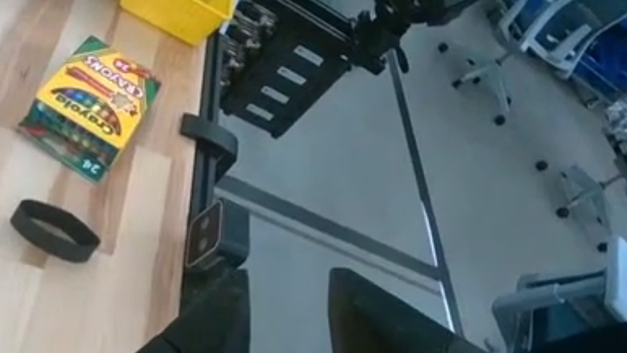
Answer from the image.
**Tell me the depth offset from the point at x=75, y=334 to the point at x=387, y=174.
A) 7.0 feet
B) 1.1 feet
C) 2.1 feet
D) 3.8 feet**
A) 7.0 feet

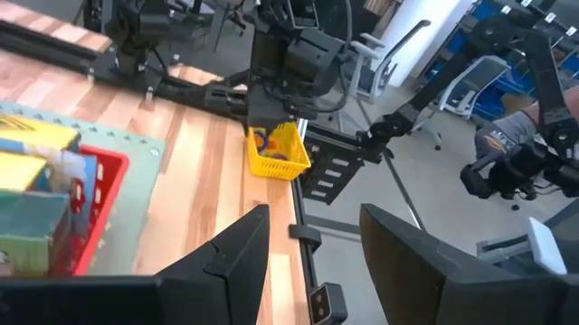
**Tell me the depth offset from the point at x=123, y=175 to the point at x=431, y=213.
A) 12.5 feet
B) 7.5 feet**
B) 7.5 feet

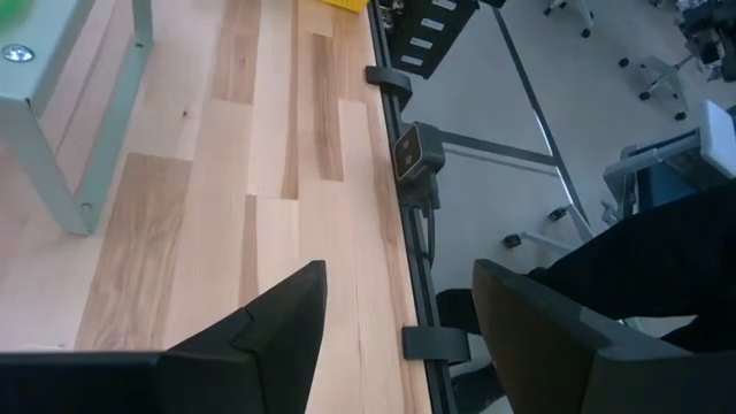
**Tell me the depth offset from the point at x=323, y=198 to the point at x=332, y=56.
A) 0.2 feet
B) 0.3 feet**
B) 0.3 feet

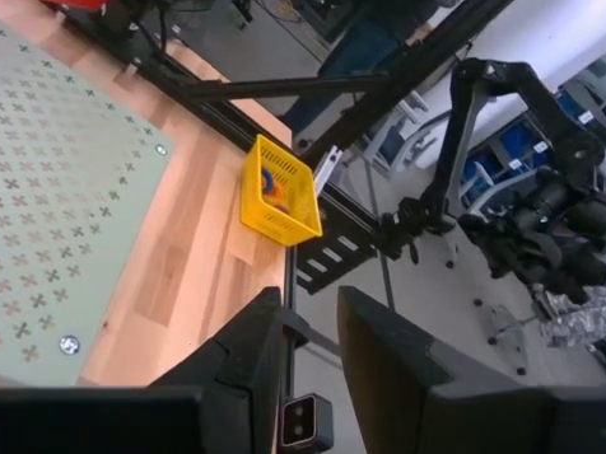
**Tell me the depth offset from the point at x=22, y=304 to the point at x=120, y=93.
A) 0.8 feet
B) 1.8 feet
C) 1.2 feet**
C) 1.2 feet

